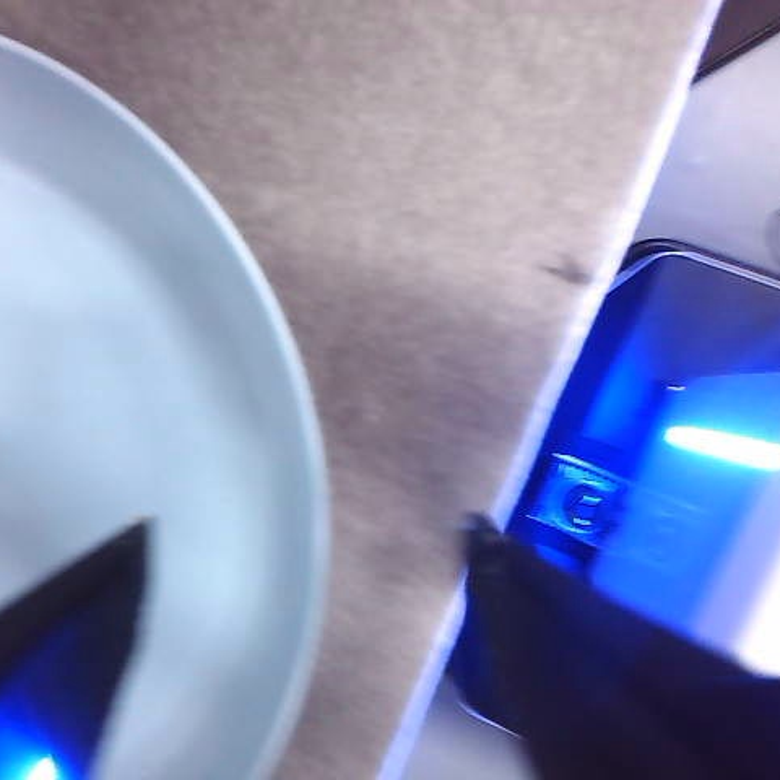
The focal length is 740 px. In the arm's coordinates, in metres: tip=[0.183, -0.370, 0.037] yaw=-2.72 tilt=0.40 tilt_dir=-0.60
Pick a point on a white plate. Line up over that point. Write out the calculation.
White plate: pixel (39, 353)
Going straight down, the gripper lands at: (338, 511)
Offset right in the image ~ -0.068 m
Offset up in the image ~ 0.035 m
Image right, in the arm's axes = (cos(yaw), sin(yaw)) = (cos(-2.72), sin(-2.72)) = (-0.912, -0.409)
Image up, in the arm's axes = (-sin(yaw), cos(yaw)) = (0.409, -0.912)
Move = offset right * image right + offset up * image up = -0.068 * (-0.912, -0.409) + 0.035 * (0.409, -0.912) = (0.076, -0.004) m
Goal = tip + move = (0.183, -0.370) + (0.076, -0.004) = (0.259, -0.374) m
Distance to move = sqrt(0.076**2 + (-0.004)**2) = 0.076 m
Lined up before the move (within 0.02 m)? 0.076 >= 0.02, so no
